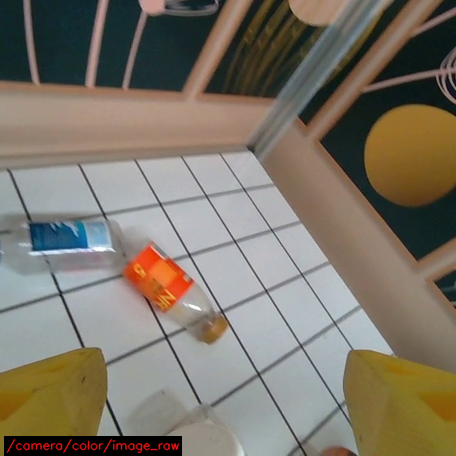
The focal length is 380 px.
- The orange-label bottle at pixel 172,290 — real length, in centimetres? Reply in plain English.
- Probably 15.2 cm.
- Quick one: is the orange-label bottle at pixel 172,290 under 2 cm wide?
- no
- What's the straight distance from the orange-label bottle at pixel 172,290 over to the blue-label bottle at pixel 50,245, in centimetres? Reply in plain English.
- Around 15.0 cm.
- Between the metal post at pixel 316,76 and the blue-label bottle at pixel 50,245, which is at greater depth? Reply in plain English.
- The metal post is deeper.
